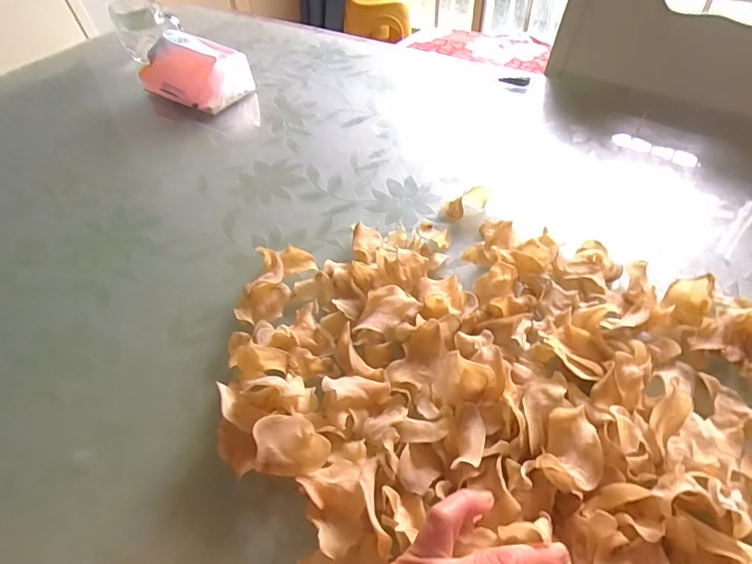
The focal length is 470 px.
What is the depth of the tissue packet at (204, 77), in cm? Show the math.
Edges: (150, 53), (254, 92)
Real size ≈ 15.9 cm
Apparent size = √((254 − 150)² + (92 − 53)²) = 111 px
Depth = focal length × real size / apparent size = 470 × 15.9 / 111 = 67.3 cm
